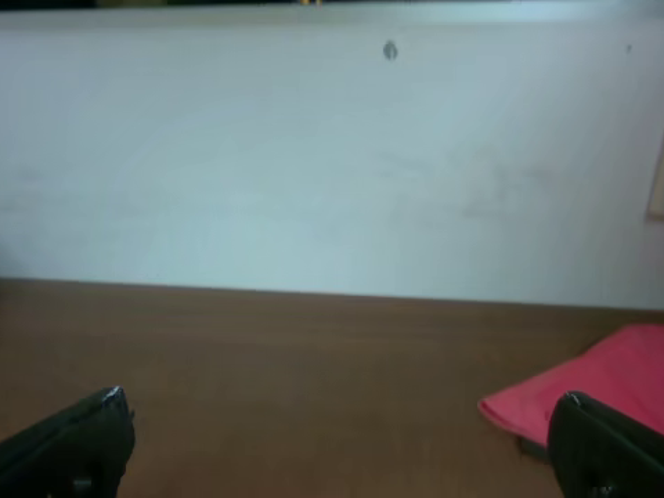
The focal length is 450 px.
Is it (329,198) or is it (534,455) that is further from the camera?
(329,198)

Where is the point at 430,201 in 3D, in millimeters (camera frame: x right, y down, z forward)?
(135, -65, 607)

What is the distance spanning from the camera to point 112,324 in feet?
1.944

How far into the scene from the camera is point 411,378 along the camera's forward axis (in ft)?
1.572

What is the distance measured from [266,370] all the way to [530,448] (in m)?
0.271

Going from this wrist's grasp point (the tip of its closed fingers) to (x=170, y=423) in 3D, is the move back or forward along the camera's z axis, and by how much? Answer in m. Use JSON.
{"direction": "forward", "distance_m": 0.324}

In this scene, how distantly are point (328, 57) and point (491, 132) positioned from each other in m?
0.226

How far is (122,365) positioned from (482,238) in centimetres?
47.9

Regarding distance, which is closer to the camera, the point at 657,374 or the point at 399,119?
the point at 657,374

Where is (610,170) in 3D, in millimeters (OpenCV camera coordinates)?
(356, -100, 562)

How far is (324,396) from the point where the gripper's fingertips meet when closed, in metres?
0.377

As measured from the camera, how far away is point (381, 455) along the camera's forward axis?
1.244ft

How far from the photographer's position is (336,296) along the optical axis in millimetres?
663

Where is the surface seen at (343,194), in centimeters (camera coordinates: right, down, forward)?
(1.7, -7.5, 62.0)

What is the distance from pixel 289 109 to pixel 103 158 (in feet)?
0.931

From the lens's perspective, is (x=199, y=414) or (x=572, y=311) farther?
(x=572, y=311)

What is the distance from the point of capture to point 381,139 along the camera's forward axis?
1.921ft

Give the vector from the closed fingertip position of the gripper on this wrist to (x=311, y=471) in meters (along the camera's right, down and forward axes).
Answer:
(-0.018, 0.147, 0.271)

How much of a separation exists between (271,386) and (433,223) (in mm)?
309

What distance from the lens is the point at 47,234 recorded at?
27.64 inches

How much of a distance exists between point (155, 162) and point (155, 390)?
0.326 m

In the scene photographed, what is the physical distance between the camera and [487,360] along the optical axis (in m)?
0.508

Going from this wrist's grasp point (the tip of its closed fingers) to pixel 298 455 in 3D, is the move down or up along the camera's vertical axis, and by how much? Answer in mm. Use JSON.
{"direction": "down", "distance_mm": 141}

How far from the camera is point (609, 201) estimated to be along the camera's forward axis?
1.893ft

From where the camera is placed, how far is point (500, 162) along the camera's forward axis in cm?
57.7

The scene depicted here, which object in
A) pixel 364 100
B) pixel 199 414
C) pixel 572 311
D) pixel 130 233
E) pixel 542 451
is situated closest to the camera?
pixel 542 451

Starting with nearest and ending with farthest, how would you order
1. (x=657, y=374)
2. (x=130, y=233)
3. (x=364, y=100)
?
1. (x=657, y=374)
2. (x=364, y=100)
3. (x=130, y=233)
